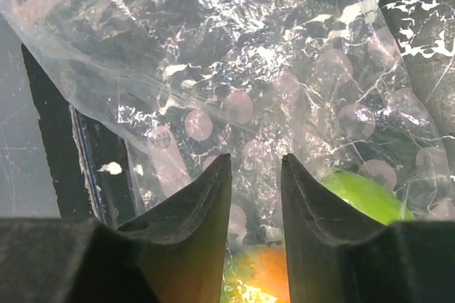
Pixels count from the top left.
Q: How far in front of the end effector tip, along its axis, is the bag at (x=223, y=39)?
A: 5.6 inches
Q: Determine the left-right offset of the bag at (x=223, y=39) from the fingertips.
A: left 1.0 inches
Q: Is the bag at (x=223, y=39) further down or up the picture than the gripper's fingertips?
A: up
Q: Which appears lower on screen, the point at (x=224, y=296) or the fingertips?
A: the point at (x=224, y=296)
